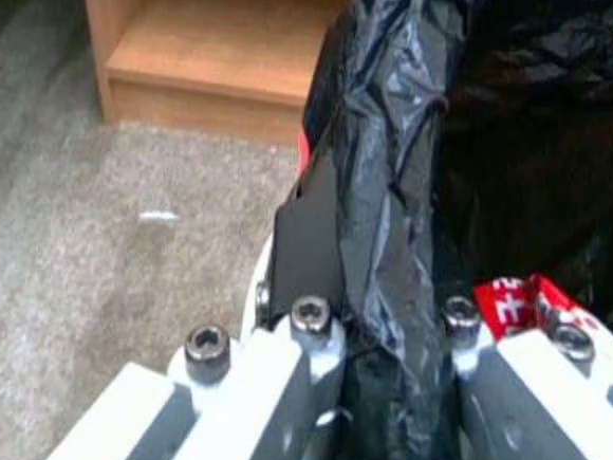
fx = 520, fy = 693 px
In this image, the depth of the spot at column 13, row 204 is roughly 59.9 cm.
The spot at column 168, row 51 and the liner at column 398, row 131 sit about 63.7 cm from each other.
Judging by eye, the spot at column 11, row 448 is 44.5 cm from the camera.
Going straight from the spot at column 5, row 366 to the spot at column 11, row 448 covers 6.7 cm.
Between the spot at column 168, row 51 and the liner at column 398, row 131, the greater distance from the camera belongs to the spot at column 168, row 51.
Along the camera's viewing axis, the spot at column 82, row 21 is 83.2 cm out.
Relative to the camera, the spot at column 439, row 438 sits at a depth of 9.1 cm.
